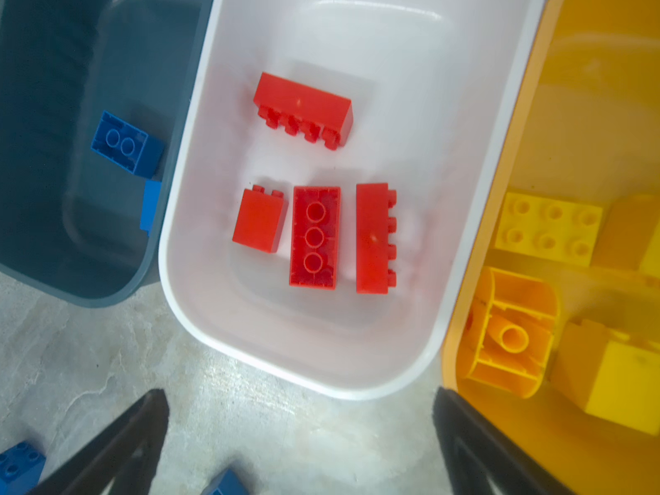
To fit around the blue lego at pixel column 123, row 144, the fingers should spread 3.1 centimetres.
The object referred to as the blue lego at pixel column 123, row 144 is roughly 5.5 centimetres long.
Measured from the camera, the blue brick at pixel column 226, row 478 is 21.8 centimetres away.
